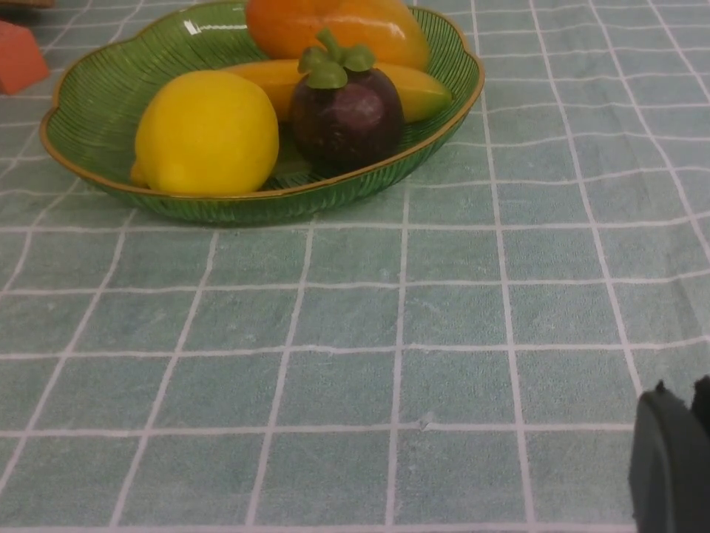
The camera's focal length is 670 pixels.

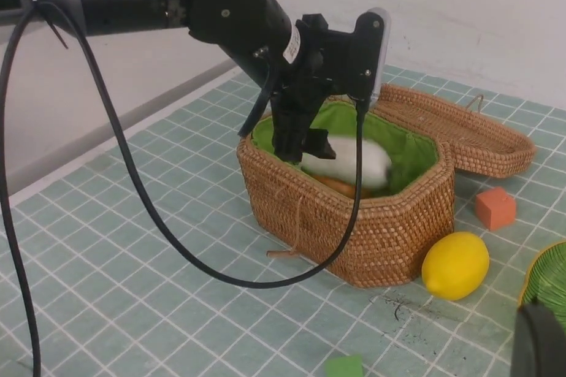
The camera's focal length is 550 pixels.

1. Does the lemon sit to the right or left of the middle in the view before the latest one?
left
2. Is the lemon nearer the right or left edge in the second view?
right
